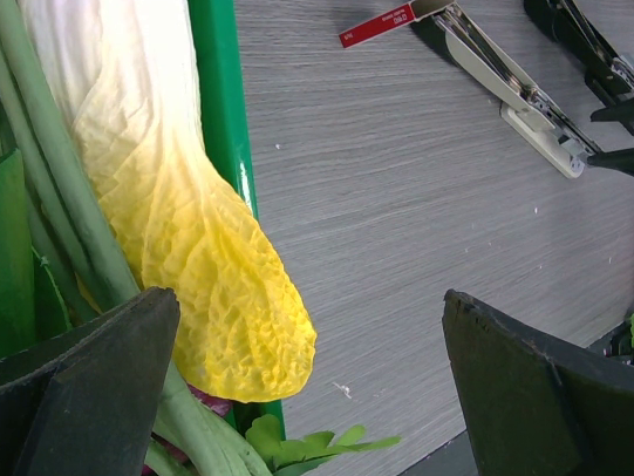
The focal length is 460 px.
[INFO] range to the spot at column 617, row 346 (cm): 60.1
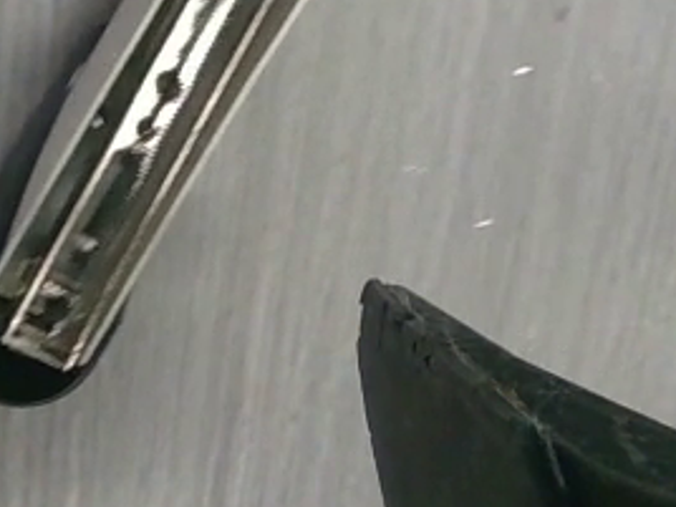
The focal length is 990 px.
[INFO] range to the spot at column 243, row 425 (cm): 21.9
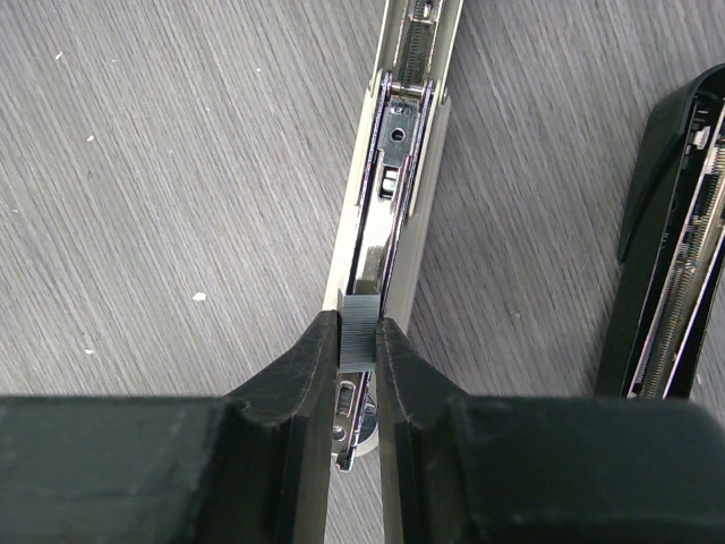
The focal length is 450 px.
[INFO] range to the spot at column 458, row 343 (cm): 18.2
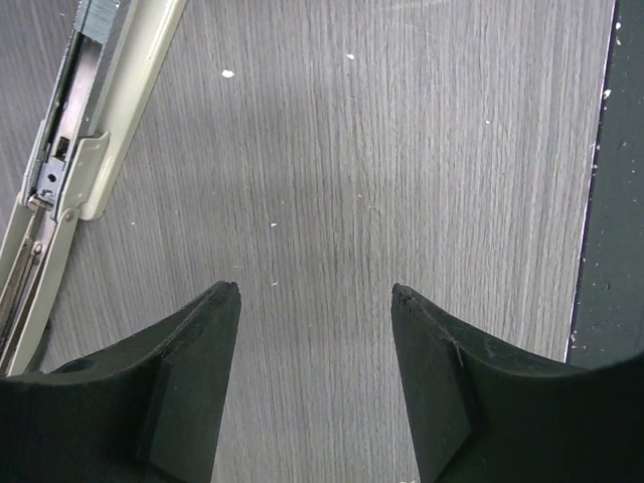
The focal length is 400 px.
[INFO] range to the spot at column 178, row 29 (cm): 19.3
